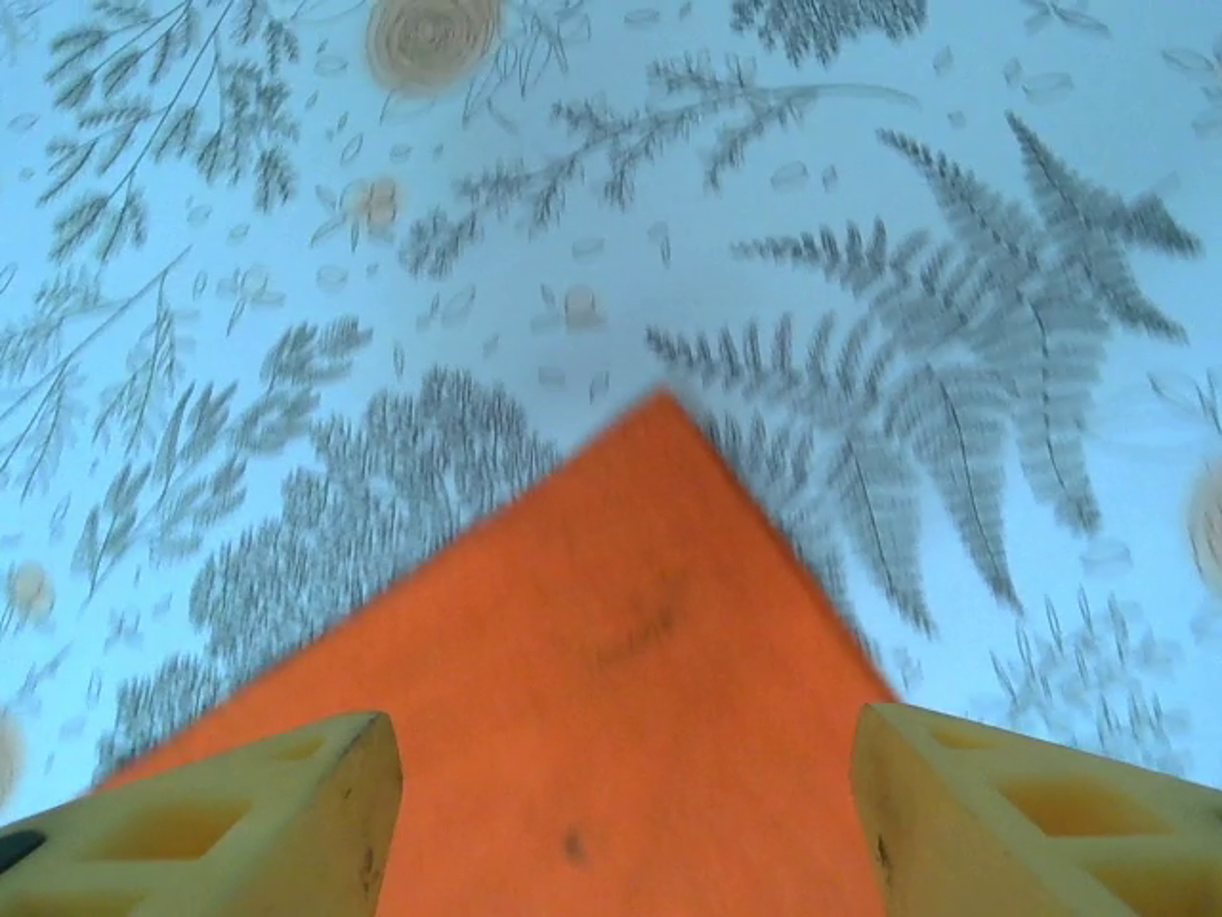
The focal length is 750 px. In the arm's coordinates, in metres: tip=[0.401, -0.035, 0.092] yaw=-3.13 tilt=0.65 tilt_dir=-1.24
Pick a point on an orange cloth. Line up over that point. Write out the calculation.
Orange cloth: pixel (621, 686)
Where the gripper would land: (700, 673)
Offset right in the image: about -0.018 m
Offset up in the image: about -0.003 m
Image right, in the arm's axes = (cos(yaw), sin(yaw)) = (cos(-3.13), sin(-3.13)) = (-1.000, -0.012)
Image up, in the arm's axes = (-sin(yaw), cos(yaw)) = (0.012, -1.000)
Move = offset right * image right + offset up * image up = -0.018 * (-1.000, -0.012) + (-0.003) * (0.012, -1.000) = (0.018, 0.003) m
Target = tip + move = (0.401, -0.035) + (0.018, 0.003) = (0.419, -0.032) m
Distance to move = sqrt(0.018^2 + 0.003^2) = 0.018 m
Already lined up (within 0.02 m)? 0.018 < 0.02, so yes
